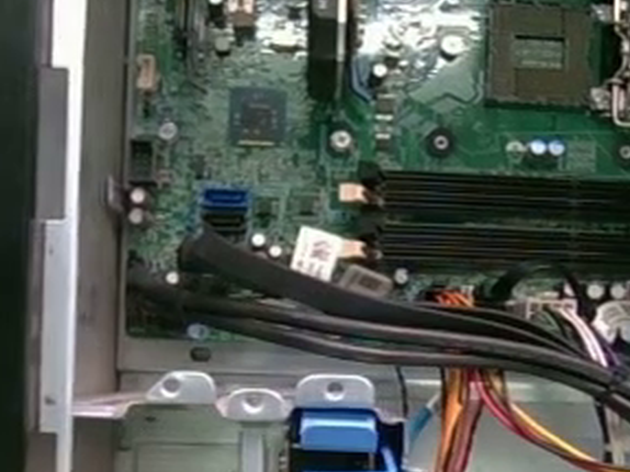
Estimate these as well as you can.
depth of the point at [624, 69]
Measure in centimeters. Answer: 34.4 centimeters
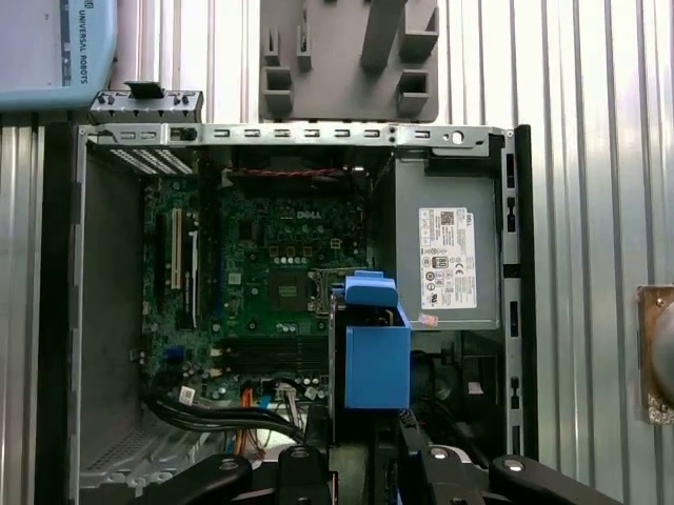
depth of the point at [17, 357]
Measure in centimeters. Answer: 45.9 centimeters
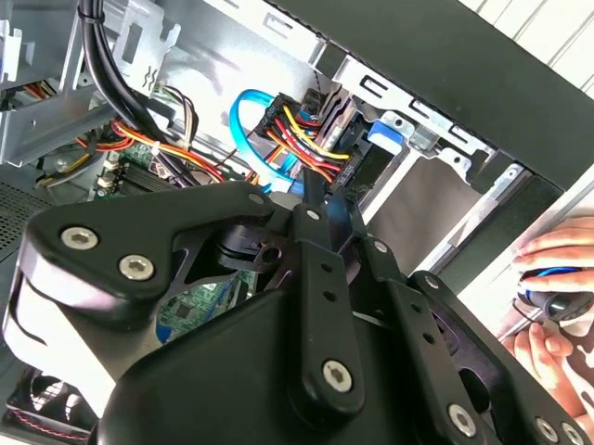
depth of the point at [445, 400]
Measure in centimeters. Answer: 6.7 centimeters
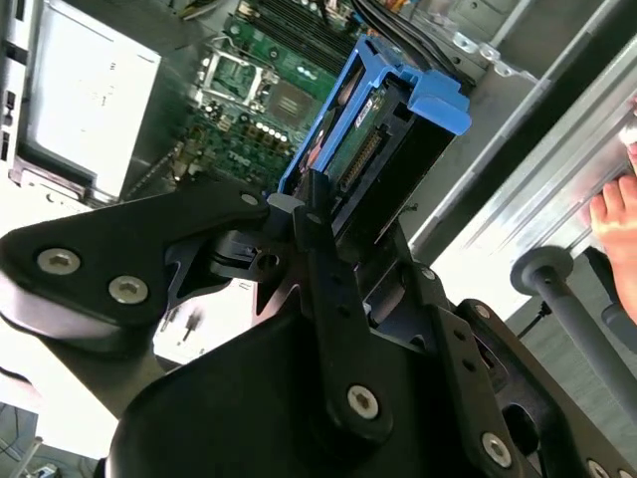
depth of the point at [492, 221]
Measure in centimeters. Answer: 50.5 centimeters
